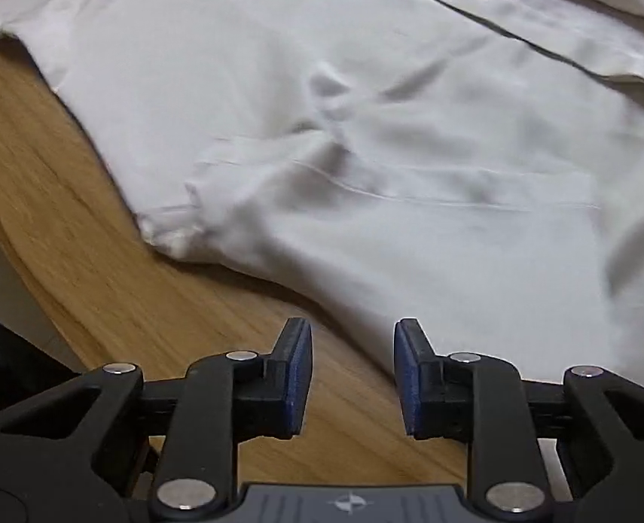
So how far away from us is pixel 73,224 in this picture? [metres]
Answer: 0.300 m
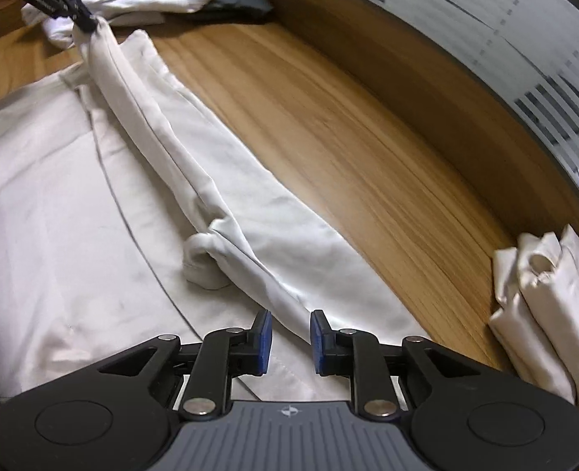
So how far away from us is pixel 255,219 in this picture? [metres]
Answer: 0.272 m
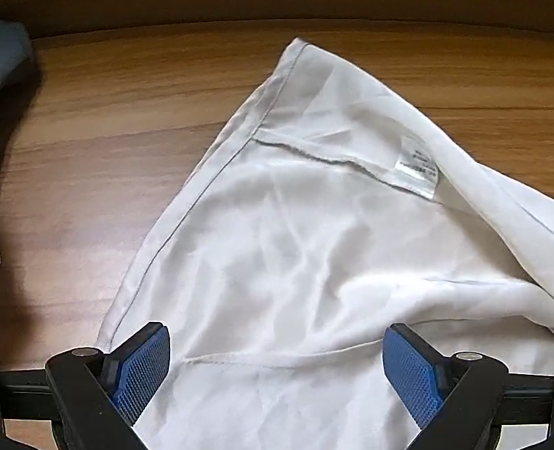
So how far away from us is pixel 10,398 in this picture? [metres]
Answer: 0.084 m
